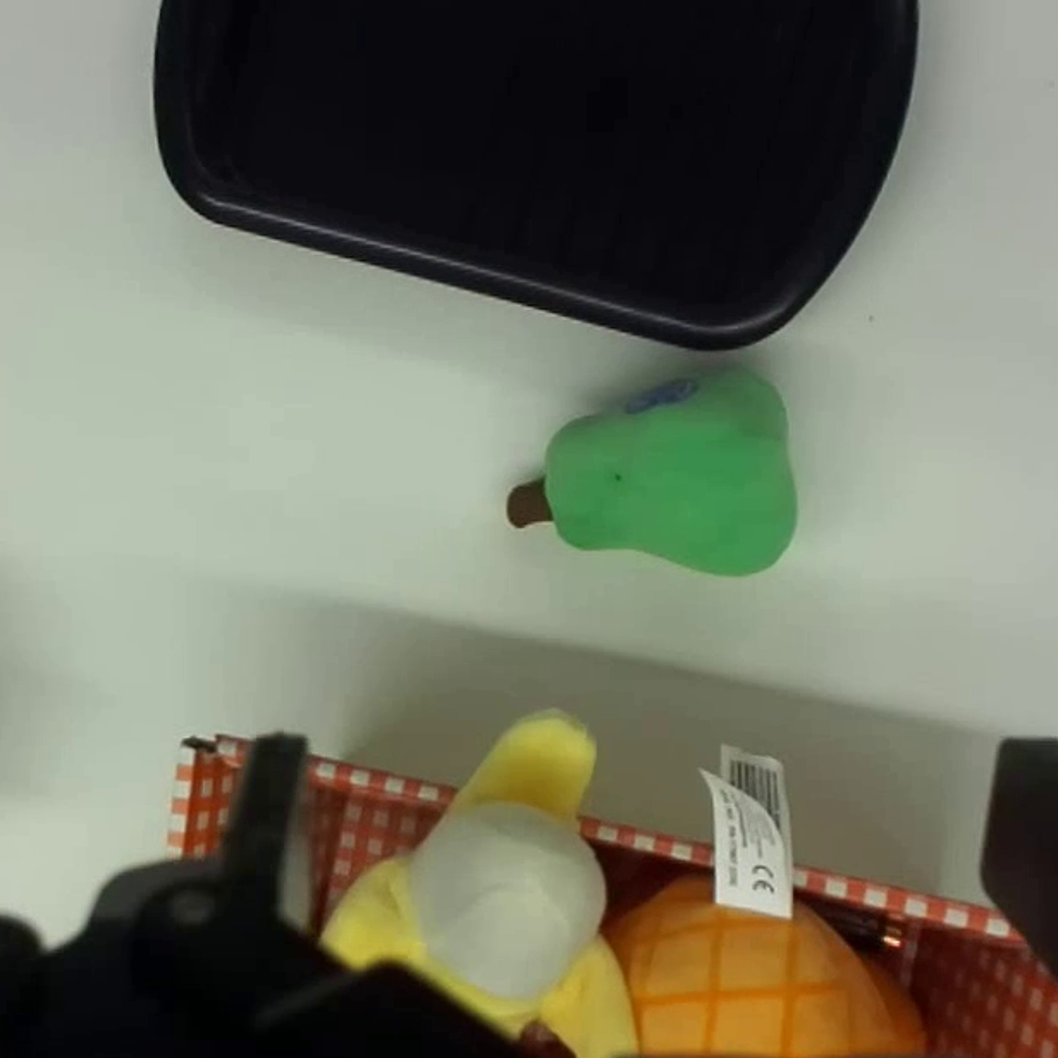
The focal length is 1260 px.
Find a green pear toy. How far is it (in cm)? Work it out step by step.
Position in the image: (678, 477)
Edges: (546, 472), (790, 472)
Size in the image = 790 - 546 = 244 px
Actual size ≈ 7.9 cm
Depth = focal length * actual size / size in the image = 1260 * 7.9 / 244 = 40.8 cm
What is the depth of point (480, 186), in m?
0.437
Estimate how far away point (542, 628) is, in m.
0.456
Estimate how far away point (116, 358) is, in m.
0.484
